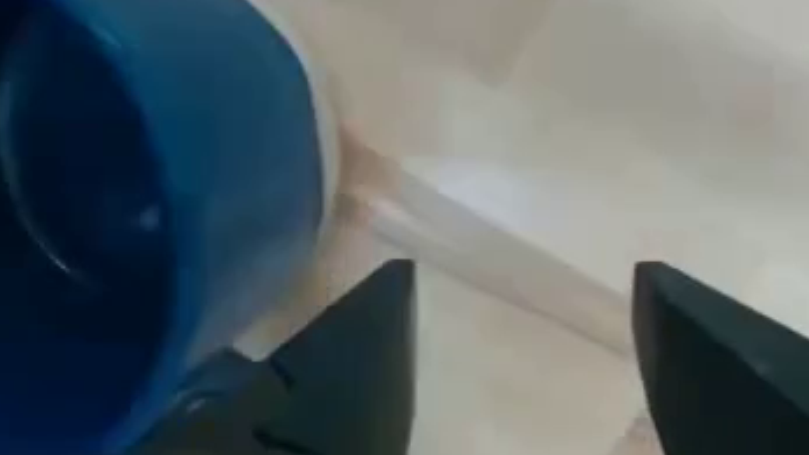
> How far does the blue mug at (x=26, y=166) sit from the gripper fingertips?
17.3 centimetres
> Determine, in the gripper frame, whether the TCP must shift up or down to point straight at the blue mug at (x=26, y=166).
down
